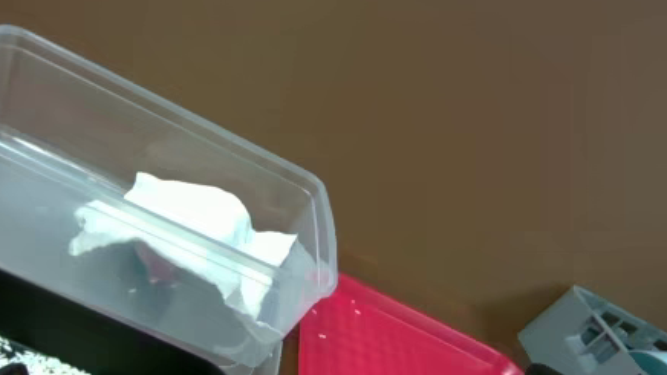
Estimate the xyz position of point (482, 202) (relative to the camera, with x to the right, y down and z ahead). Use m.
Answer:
(0.184, 0.020, 0.642)

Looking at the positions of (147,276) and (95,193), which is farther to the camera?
(147,276)

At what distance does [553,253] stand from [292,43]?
0.427 meters

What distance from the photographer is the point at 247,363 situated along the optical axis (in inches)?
14.08

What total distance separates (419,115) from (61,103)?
38.2 centimetres

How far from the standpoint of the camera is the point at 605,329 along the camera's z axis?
0.602 m

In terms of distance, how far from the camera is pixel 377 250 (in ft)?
2.186

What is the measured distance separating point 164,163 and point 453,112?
0.332 meters

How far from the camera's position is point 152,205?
40.3cm

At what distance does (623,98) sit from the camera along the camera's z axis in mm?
593

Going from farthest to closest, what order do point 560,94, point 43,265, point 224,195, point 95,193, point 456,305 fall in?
point 456,305 → point 560,94 → point 224,195 → point 43,265 → point 95,193

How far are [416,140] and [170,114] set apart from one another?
295mm

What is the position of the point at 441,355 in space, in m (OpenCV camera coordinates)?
(0.116, 0.183, 0.542)

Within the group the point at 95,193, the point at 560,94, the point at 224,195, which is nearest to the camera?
the point at 95,193

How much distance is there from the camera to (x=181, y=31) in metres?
0.550

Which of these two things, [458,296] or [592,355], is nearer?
[592,355]

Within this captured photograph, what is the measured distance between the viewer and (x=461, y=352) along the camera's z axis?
0.570m

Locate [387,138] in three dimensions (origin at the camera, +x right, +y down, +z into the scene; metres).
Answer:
(0.063, -0.057, 0.605)

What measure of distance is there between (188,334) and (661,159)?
580 mm

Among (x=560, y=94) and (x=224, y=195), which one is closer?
(x=224, y=195)

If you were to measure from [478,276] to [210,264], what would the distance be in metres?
0.471

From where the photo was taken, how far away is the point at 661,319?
72.0 centimetres

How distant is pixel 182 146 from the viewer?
1.489 feet
